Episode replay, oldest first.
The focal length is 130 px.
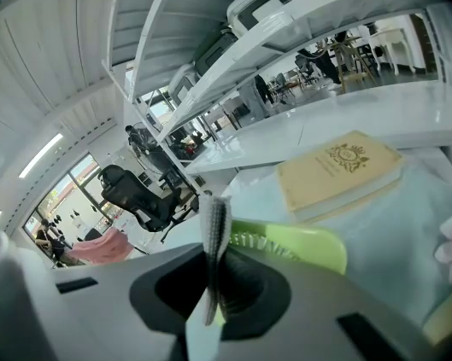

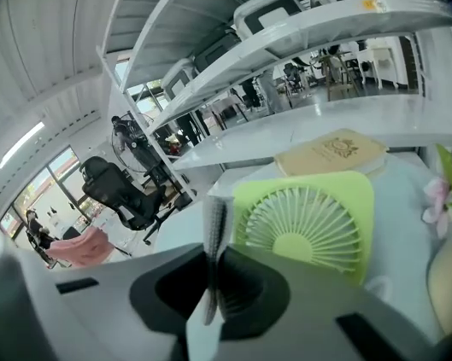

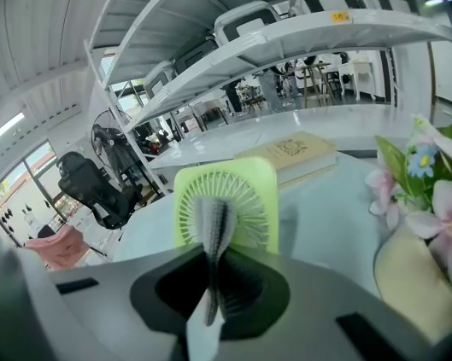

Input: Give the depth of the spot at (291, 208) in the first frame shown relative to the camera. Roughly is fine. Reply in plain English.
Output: 192 millimeters, roughly.
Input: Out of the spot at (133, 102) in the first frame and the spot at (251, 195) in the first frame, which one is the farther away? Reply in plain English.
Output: The spot at (133, 102) in the first frame lies farther out.
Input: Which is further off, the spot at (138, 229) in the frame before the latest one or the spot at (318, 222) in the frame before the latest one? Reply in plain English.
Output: It's the spot at (138, 229) in the frame before the latest one.
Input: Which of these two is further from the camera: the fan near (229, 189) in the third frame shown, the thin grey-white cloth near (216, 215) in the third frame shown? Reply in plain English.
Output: The fan is more distant.
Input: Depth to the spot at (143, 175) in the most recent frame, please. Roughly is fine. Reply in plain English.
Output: It's roughly 1575 millimeters from the lens.
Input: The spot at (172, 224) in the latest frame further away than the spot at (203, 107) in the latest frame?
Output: No
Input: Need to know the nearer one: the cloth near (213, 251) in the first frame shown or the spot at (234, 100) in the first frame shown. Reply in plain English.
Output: It's the cloth near (213, 251) in the first frame shown.
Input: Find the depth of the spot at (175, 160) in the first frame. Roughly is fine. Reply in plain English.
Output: It's 1084 millimeters away.
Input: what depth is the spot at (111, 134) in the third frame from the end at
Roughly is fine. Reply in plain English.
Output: 2836 millimeters or so.
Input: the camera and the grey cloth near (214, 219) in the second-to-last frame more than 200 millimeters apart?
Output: No
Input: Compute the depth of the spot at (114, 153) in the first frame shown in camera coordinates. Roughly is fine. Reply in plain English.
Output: Around 2763 millimeters.
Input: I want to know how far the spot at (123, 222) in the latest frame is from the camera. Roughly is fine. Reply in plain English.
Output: Estimated at 981 millimeters.
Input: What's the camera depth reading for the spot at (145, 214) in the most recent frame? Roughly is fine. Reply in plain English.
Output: Roughly 347 millimeters.
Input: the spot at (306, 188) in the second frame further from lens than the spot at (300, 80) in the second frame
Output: No
